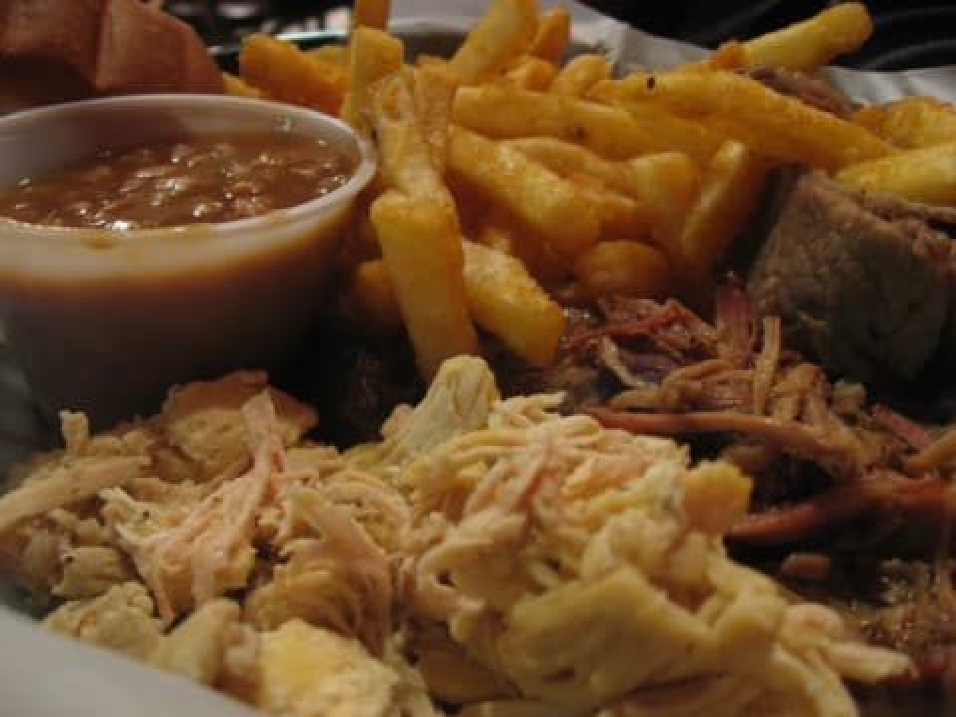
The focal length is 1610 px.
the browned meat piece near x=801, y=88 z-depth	0.455m
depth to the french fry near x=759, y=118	0.427m
